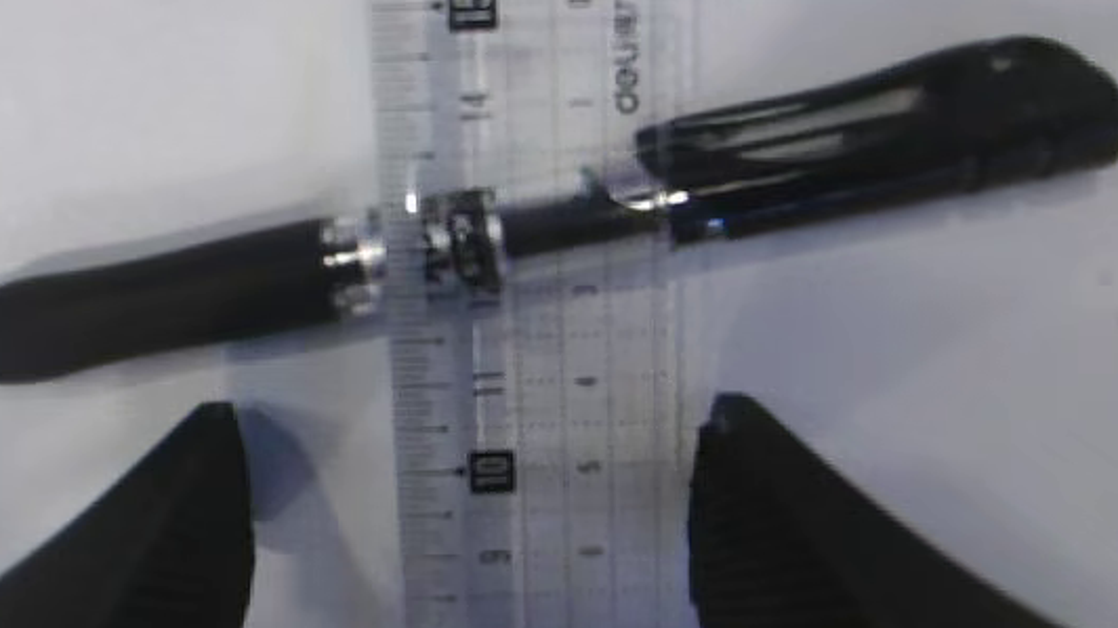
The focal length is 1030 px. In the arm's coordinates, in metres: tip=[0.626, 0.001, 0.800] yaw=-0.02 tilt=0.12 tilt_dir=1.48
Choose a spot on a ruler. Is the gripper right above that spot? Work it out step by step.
Ruler: at (530, 40)
Spot straight below the gripper: (466, 428)
Gap right in the picture: about 0.007 m
Gap up in the picture: about 0.044 m
Picture right, in the arm's axes = (cos(yaw), sin(yaw)) = (cos(-0.02), sin(-0.02)) = (1.000, -0.020)
Picture up, in the arm's axes = (-sin(yaw), cos(yaw)) = (0.020, 1.000)
Move = gap right * picture right + gap up * picture up = 0.007 * (1.000, -0.020) + 0.044 * (0.020, 1.000) = (0.008, 0.044) m
Goal = tip + move = (0.626, 0.001) + (0.008, 0.044) = (0.634, 0.045) m
Length of the move = sqrt(0.008^2 + 0.044^2) = 0.045 m
Lined up (within 0.02 m)? 0.045 >= 0.02, so no
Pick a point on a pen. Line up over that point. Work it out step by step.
Pen: at (974, 116)
Spot straight below the gripper: (466, 428)
Gap right in the picture: about 0.052 m
Gap up in the picture: about 0.038 m
Picture right, in the arm's axes = (cos(yaw), sin(yaw)) = (cos(-0.02), sin(-0.02)) = (1.000, -0.020)
Picture up, in the arm's axes = (-sin(yaw), cos(yaw)) = (0.020, 1.000)
Move = gap right * picture right + gap up * picture up = 0.052 * (1.000, -0.020) + 0.038 * (0.020, 1.000) = (0.053, 0.037) m
Goal = tip + move = (0.626, 0.001) + (0.053, 0.037) = (0.679, 0.038) m
Length of the move = sqrt(0.053^2 + 0.037^2) = 0.065 m
Lined up already (within 0.02 m)? 0.065 >= 0.02, so no
